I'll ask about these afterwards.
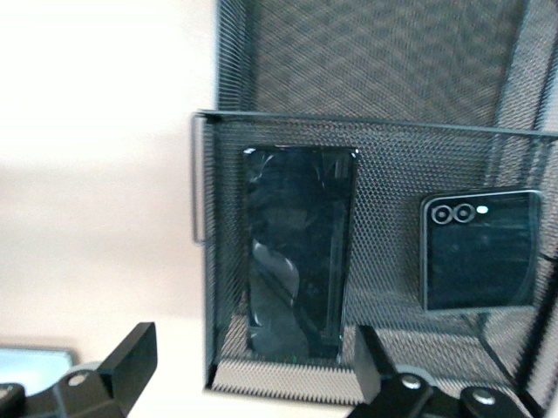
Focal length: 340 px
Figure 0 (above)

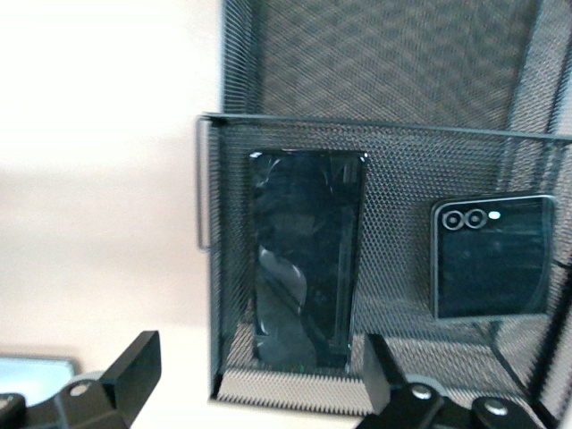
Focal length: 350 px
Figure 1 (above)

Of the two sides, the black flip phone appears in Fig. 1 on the right.
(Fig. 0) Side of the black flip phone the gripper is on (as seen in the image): left
